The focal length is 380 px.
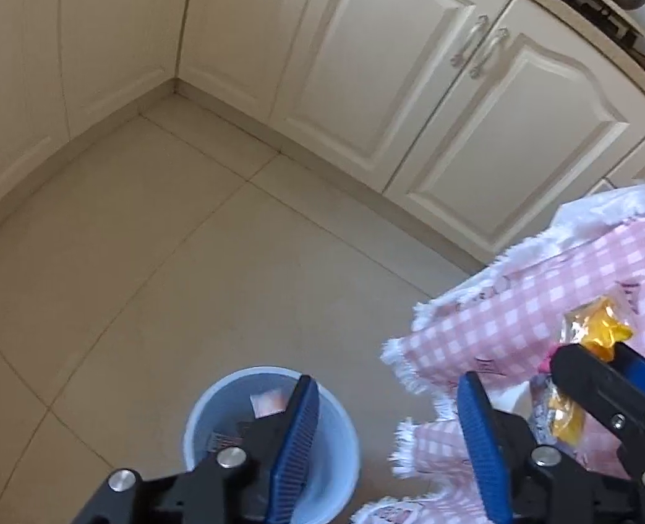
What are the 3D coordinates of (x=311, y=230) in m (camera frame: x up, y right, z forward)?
(0.085, -0.029, 1.026)

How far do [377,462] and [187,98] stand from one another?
122.4 centimetres

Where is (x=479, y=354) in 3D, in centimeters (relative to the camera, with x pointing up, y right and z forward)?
(-8.5, 14.3, 32.2)

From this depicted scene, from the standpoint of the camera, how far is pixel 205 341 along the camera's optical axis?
2.580 ft

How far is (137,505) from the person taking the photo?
0.06m

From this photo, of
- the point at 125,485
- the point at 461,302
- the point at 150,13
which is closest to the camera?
the point at 125,485

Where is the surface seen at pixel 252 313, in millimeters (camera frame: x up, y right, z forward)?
(-116, -161, 854)

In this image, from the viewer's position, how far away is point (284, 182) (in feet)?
3.57

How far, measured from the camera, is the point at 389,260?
3.435 ft

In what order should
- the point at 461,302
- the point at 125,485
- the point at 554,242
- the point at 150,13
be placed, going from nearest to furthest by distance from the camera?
the point at 125,485 < the point at 554,242 < the point at 461,302 < the point at 150,13

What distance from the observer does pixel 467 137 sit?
809mm

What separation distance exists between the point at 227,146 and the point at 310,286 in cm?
51.7

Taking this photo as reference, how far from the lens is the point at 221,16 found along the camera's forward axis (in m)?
0.88

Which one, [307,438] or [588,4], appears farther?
[588,4]

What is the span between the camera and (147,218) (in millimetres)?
901

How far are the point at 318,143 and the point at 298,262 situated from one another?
1.135ft

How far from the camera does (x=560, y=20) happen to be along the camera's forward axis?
0.52m

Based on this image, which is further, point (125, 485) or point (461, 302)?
point (461, 302)

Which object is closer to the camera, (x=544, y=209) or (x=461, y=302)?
(x=461, y=302)

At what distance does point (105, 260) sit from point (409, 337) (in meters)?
0.74

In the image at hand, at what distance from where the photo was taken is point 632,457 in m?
0.07

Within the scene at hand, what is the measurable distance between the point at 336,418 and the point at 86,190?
2.854 ft

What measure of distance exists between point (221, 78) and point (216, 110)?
0.427 ft
